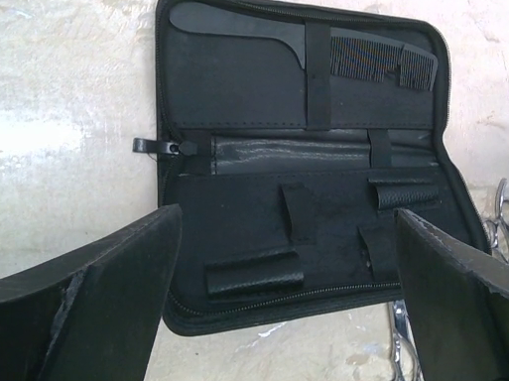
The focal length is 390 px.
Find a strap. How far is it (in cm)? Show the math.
Pixel: (317, 33)
Edge pixels: (317, 23), (318, 129)
Size in the image = √((318 - 317)² + (129 - 23)²) = 106 px
Physical size ≈ 7.5 cm
Depth = focal length × physical size / size in the image = 390 × 7.5 / 106 = 27.6 cm
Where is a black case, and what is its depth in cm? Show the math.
Pixel: (288, 162)
Edge pixels: (276, 2), (331, 311)
Size in the image = √((331 - 276)² + (311 - 2)²) = 314 px
Physical size ≈ 20.2 cm
Depth = focal length × physical size / size in the image = 390 × 20.2 / 314 = 25.1 cm
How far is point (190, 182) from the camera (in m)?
0.24
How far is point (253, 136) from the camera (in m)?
0.26
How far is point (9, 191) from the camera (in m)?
0.21
